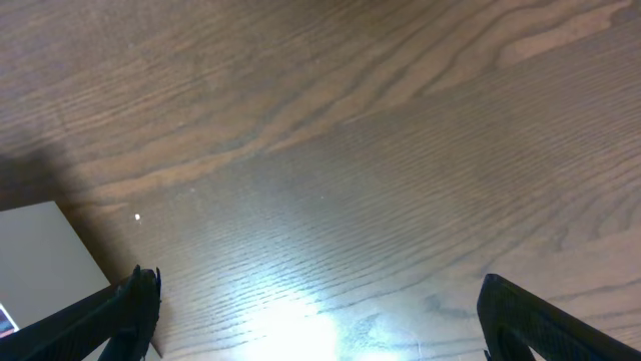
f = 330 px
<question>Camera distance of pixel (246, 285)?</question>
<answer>From the lens, pixel (246, 285) is about 12.3 inches away.</answer>
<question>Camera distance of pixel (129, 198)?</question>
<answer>From the lens, pixel (129, 198) is about 12.1 inches away.</answer>
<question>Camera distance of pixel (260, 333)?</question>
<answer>From the lens, pixel (260, 333) is about 12.5 inches away.</answer>
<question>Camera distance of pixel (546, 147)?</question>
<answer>From the lens, pixel (546, 147) is about 11.5 inches away.</answer>
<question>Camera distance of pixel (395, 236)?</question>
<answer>From the lens, pixel (395, 236) is about 12.0 inches away.</answer>
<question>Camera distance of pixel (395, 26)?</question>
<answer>From the lens, pixel (395, 26) is about 11.2 inches away.</answer>
